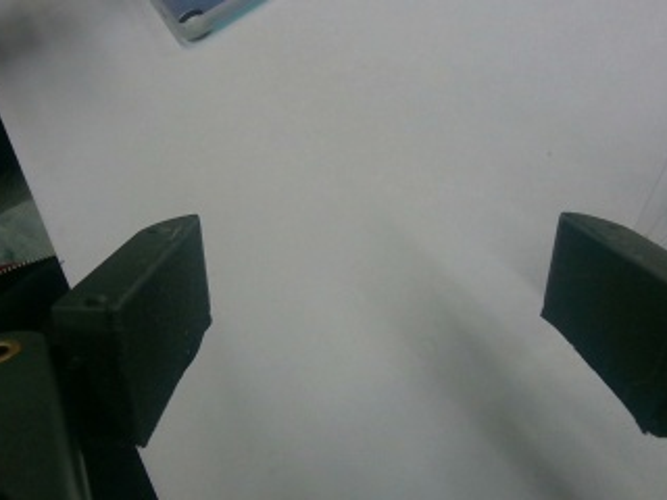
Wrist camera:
Checking point (630, 371) against point (232, 278), the farther from the camera turns out to be point (232, 278).
Relative to the camera, point (28, 307) sits at a depth of 20.8cm.
From where the picture was taken, point (501, 315) is about 14.7cm away.
Relative to the camera, point (71, 326) sits at a depth of 6.7cm.
Point (263, 390) has a depth from the camera of 15.9cm.
